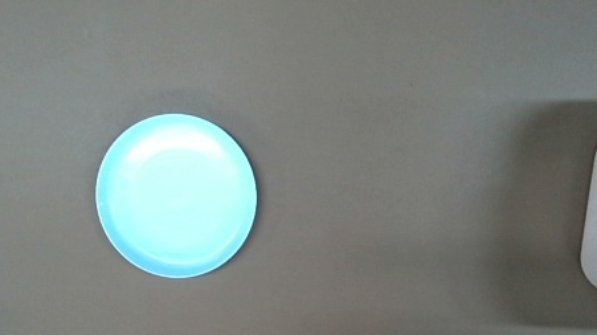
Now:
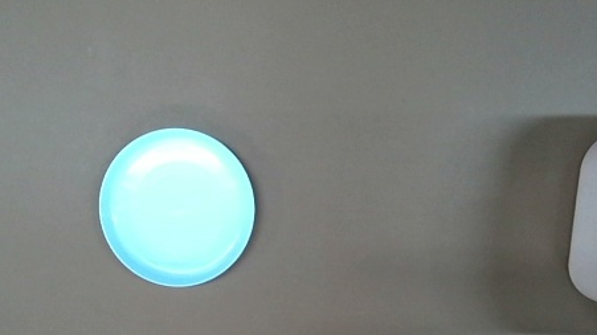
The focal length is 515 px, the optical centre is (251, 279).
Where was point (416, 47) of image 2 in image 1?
[425, 28]
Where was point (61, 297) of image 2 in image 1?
[58, 288]
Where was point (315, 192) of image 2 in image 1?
[319, 180]
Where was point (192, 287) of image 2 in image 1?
[192, 279]
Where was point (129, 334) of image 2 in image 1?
[127, 326]
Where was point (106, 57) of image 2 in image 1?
[102, 39]
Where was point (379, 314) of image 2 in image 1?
[384, 306]
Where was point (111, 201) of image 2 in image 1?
[109, 190]
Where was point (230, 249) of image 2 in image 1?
[232, 239]
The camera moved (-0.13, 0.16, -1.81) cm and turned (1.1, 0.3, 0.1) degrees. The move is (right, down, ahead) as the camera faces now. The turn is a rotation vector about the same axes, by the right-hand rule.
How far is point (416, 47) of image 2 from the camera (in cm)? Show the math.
In image 1: (425, 28)
Lens distortion: small
Corrected for the turn = (425, 28) rotated by (-1.1, -0.3, -0.1) degrees = (420, 40)
Parallax in y = 40 - 47 = -7 px, too small to triangulate
Depth ~ 57.7 cm
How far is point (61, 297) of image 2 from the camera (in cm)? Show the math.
In image 1: (58, 288)
Lens distortion: small
Corrected for the turn = (58, 288) rotated by (-1.1, -0.3, -0.1) degrees = (55, 298)
Parallax in x = 55 - 61 = -6 px, too small to triangulate
Depth ~ 65.0 cm
